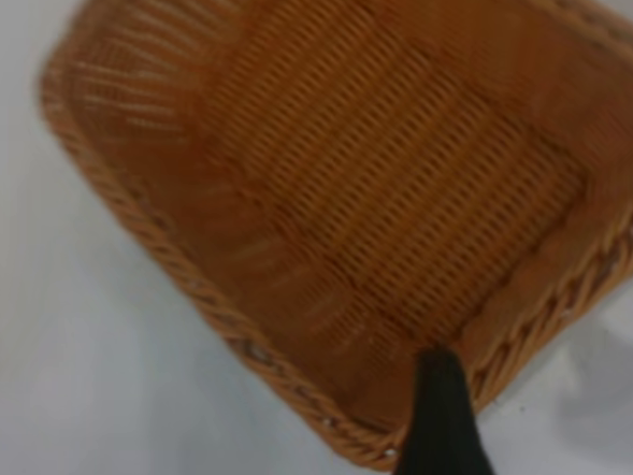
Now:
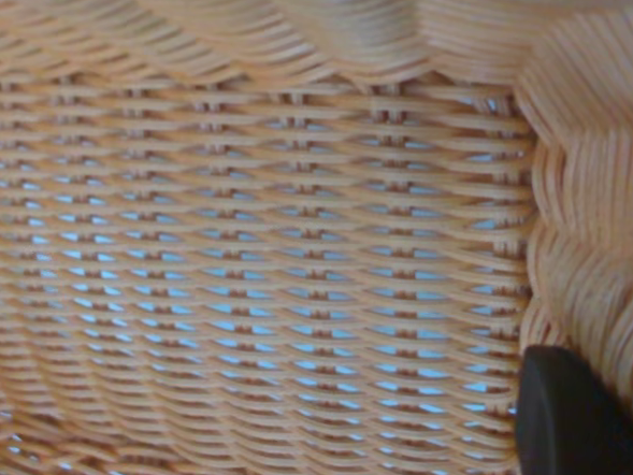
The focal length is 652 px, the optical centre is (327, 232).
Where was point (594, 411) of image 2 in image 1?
on the gripper
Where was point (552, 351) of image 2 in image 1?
on the gripper
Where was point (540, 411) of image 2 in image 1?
on the gripper
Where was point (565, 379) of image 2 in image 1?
on the gripper
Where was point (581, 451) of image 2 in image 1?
on the gripper
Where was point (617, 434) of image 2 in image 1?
on the gripper
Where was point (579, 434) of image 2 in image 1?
on the gripper
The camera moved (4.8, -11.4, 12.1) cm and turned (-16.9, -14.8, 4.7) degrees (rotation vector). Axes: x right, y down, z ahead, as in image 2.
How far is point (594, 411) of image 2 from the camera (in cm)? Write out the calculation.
Same point in image 1: it moves with the camera, so can't triangulate
Depth ≈ 10.0 cm
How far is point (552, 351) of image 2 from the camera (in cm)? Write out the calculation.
Same point in image 1: it moves with the camera, so can't triangulate
Depth ≈ 12.0 cm
